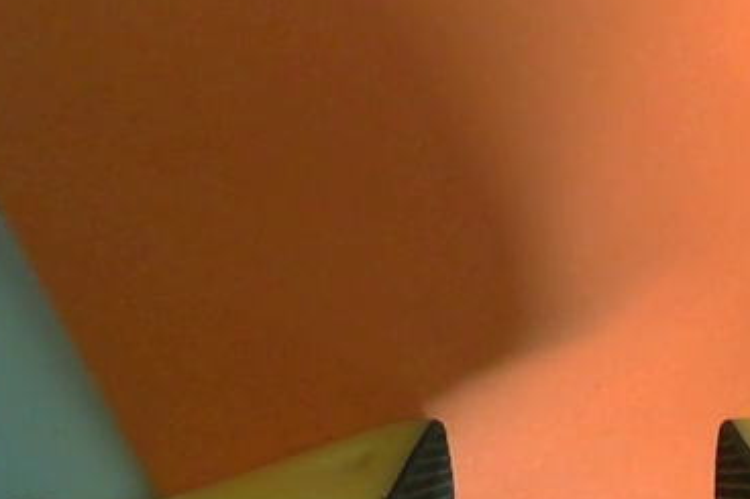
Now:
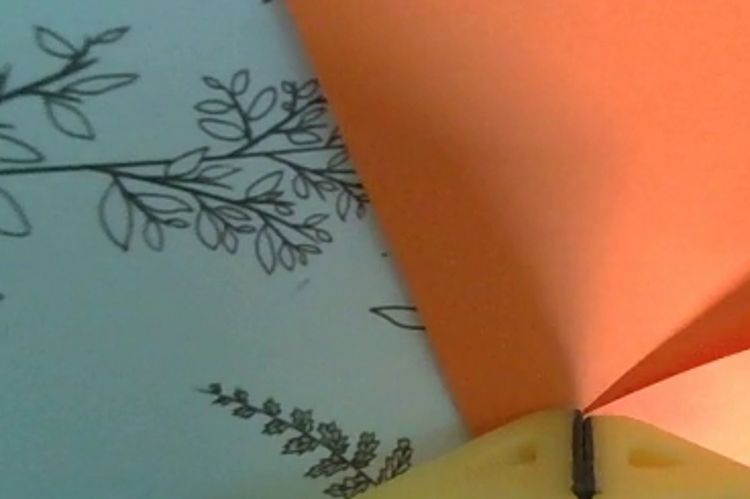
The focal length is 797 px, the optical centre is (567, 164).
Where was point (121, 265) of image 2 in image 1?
out of view
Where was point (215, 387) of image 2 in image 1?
out of view
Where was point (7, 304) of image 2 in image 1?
out of view
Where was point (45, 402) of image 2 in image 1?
out of view
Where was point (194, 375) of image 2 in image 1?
out of view
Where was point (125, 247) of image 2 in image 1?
out of view
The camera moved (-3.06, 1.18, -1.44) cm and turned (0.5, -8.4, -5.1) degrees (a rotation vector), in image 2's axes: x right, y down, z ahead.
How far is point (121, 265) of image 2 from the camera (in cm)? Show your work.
In image 1: out of view, so can't triangulate
Depth by eye ≈ 6.5 cm
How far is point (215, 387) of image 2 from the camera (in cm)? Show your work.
In image 1: out of view, so can't triangulate
Depth by eye ≈ 7.2 cm
